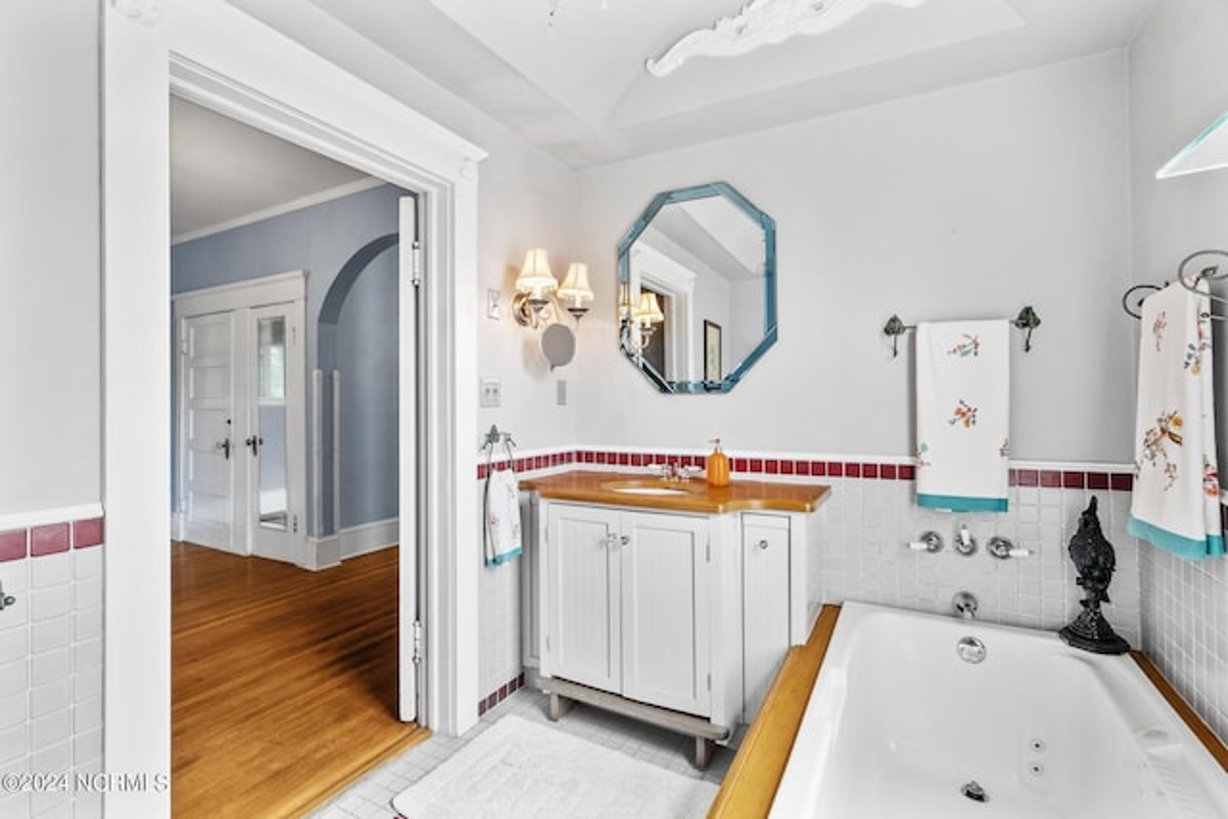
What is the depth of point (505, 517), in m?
2.273
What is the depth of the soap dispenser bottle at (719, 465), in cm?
241.2
